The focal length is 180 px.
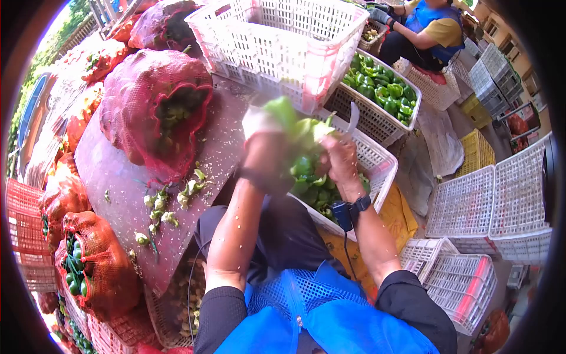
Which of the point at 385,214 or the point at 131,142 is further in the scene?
the point at 385,214

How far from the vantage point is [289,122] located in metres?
0.327

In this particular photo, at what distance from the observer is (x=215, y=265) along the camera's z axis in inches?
10.99

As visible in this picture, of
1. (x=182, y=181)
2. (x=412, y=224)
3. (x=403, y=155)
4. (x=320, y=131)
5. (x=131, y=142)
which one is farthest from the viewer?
(x=403, y=155)

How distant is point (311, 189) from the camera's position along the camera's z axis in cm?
63.7

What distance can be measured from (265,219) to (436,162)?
3.813ft

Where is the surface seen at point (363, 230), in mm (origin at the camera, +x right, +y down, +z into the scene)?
(186, 110, 364)

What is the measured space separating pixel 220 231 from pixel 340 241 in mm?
636

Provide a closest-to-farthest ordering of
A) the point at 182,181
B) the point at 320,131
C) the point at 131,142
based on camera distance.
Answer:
the point at 320,131 < the point at 131,142 < the point at 182,181

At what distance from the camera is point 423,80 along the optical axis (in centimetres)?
80.8

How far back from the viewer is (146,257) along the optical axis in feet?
1.560

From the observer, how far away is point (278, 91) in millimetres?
536

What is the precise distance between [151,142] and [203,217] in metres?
0.271

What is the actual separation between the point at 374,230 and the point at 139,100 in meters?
0.685

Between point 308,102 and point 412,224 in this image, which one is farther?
point 412,224

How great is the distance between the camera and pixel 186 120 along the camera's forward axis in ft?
1.893

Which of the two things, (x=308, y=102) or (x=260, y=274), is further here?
(x=308, y=102)

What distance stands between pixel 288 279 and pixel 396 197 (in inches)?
30.14

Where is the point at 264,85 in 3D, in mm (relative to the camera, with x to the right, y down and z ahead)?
(-52, -316, 545)

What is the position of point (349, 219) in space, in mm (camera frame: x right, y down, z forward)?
(147, 82, 363)

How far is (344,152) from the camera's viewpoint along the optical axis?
1.134ft

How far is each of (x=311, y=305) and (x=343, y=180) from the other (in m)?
0.258

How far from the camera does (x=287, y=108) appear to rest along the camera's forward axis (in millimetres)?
322
